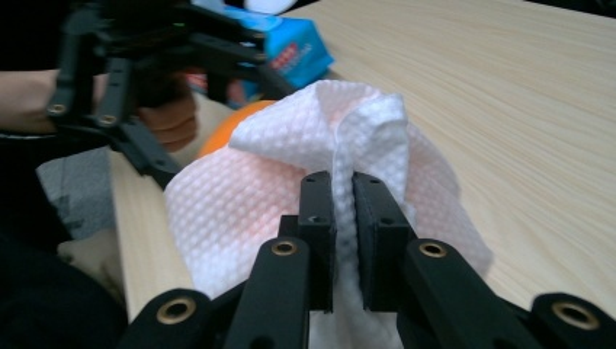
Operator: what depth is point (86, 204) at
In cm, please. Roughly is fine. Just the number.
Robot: 132
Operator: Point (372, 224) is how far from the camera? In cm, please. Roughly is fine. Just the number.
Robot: 7
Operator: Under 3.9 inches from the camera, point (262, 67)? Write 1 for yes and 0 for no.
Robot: 0
